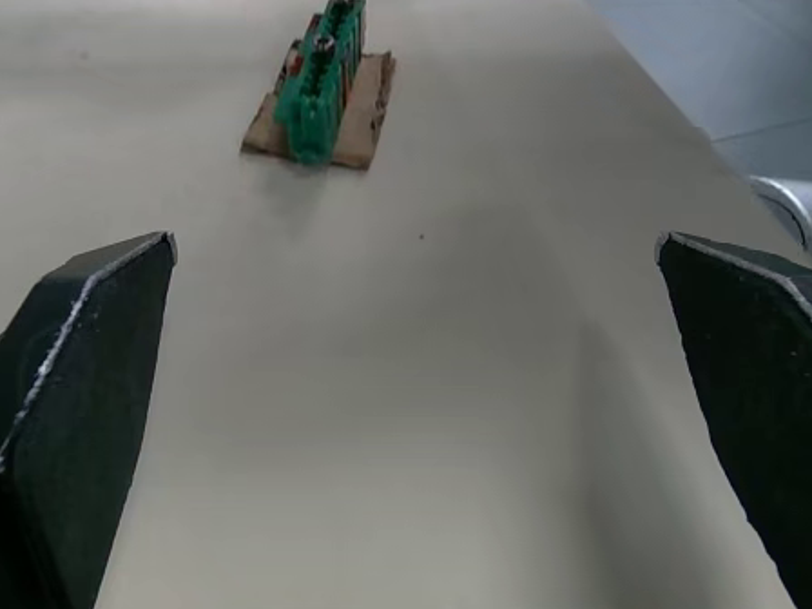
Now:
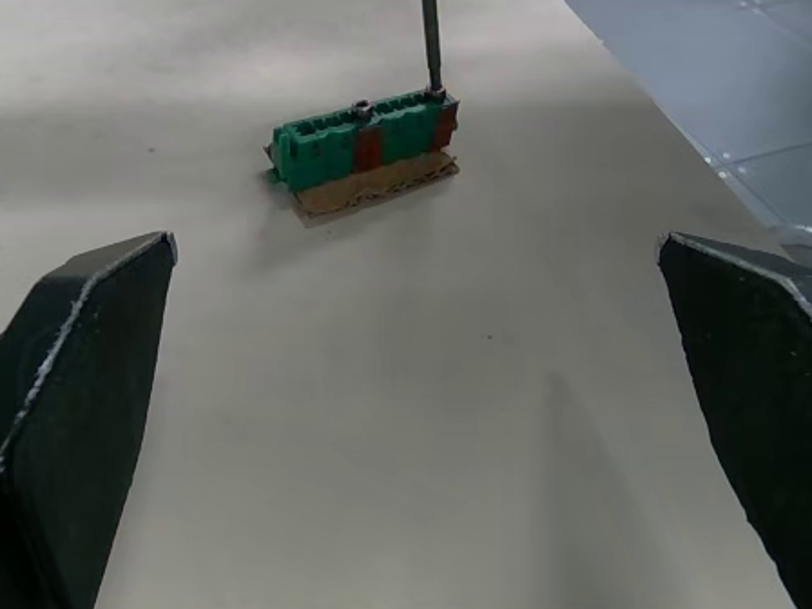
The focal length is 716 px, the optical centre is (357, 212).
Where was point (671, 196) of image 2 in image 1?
[619, 114]
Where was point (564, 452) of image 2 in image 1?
[493, 349]
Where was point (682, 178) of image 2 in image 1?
[631, 98]
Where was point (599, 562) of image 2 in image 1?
[522, 453]
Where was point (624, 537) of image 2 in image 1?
[550, 430]
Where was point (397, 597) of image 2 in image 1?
[310, 484]
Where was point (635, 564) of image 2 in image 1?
[559, 455]
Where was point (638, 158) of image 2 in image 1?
[588, 78]
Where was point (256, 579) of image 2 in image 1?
[161, 466]
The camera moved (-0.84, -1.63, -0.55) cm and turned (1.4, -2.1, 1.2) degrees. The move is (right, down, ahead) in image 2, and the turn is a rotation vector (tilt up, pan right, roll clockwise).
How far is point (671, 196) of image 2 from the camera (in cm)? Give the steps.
Same point in image 1: (619, 114)
Lens distortion: small
With the camera's turn undone = (619, 114) rotated by (-1.4, 2.1, -1.2) degrees = (646, 125)
Disparity in y = 125 - 196 = -71 px
Pixels from centre = 125 - 212 = -87 px
Depth = (focal length * move down - pixels from centre * move ahead) / disparity = (716 * (-1.63) - (-87) * (-0.55)) / (-71) = (-1167.08 - 47.85) / (-71) = -1214.93 / (-71) = 17.1 cm
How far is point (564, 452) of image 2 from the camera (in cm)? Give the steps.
Same point in image 1: (493, 349)
Lens distortion: small
With the camera's turn undone = (493, 349) rotated by (-1.4, 2.1, -1.2) degrees = (524, 365)
Disparity in y = 365 - 452 = -87 px
Pixels from centre = 365 - 212 = 153 px
Depth = (focal length * move down - pixels from centre * move ahead) / disparity = (716 * (-1.63) - 153 * (-0.55)) / (-87) = (-1167.08 - (-84.15)) / (-87) = -1082.93 / (-87) = 12.4 cm
